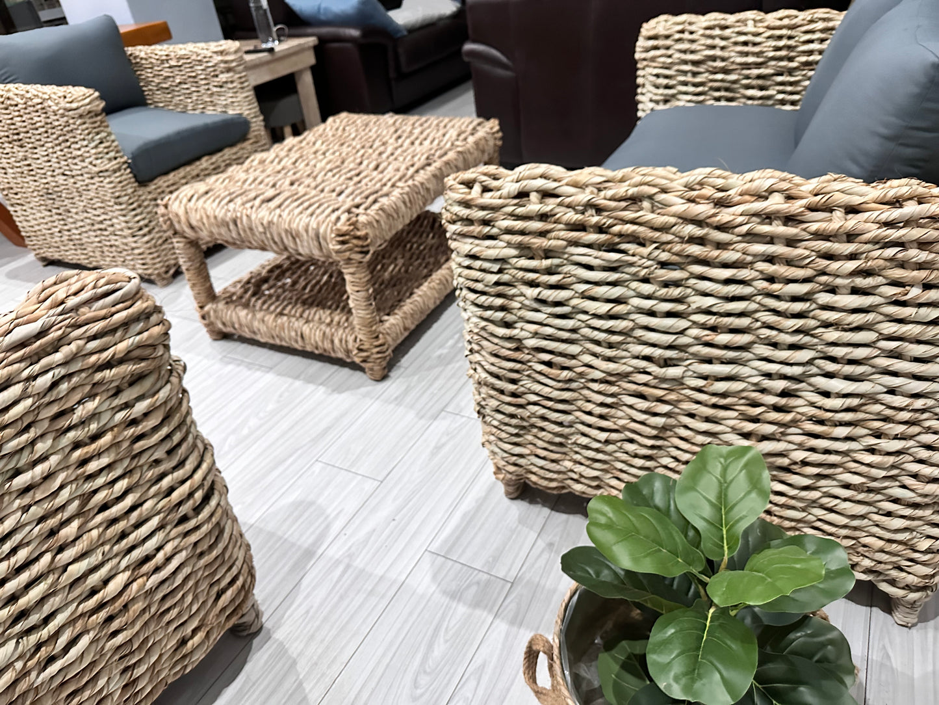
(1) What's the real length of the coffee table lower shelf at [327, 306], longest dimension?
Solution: 0.79 metres.
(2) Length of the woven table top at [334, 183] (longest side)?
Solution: 0.98 metres.
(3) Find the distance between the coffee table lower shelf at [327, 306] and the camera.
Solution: 2.56 metres.
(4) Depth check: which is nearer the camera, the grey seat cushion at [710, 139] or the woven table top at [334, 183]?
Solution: The grey seat cushion.
